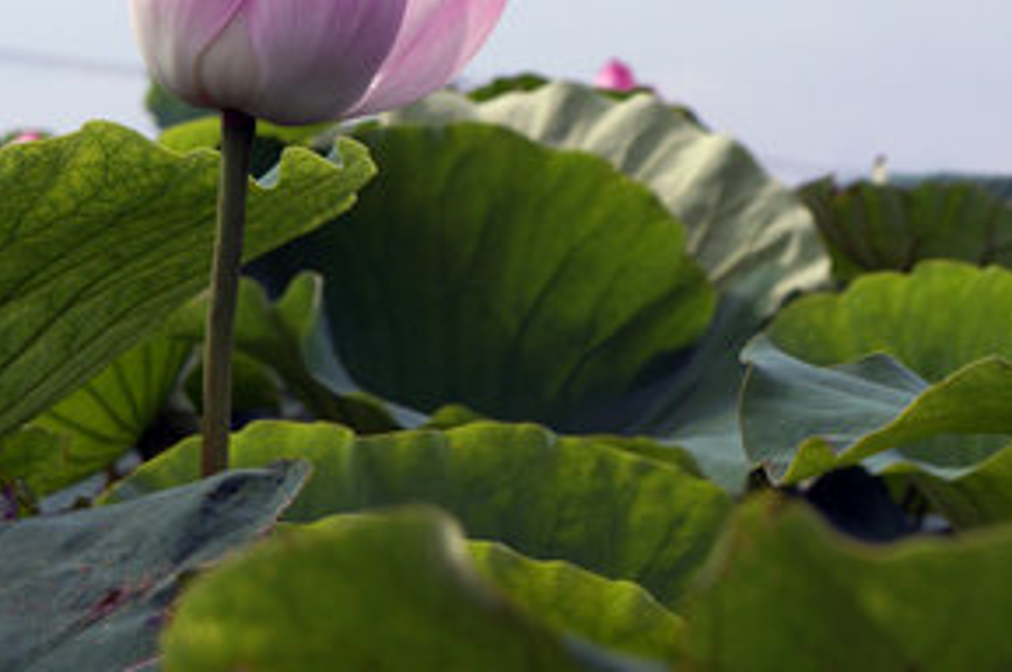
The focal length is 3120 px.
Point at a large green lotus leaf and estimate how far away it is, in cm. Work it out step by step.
Pixel: (491, 491)
Endpoints: (148, 463), (716, 526)
Span in the image = √((716 − 148)² + (526 − 463)²) = 571 px
Physical span ≈ 25.3 cm
Depth = focal length × physical span ÷ span in the image = 3120 × 25.3 ÷ 571 = 138.2 cm
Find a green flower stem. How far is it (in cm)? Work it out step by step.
Pixel: (225, 292)
Endpoints: (211, 474), (236, 113)
Span in the image = √((236 − 211)² + (474 − 113)²) = 362 px
Physical span ≈ 14.6 cm
Depth = focal length × physical span ÷ span in the image = 3120 × 14.6 ÷ 362 = 125.8 cm
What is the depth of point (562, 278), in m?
2.034
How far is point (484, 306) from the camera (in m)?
2.050
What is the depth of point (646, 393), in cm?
204.0
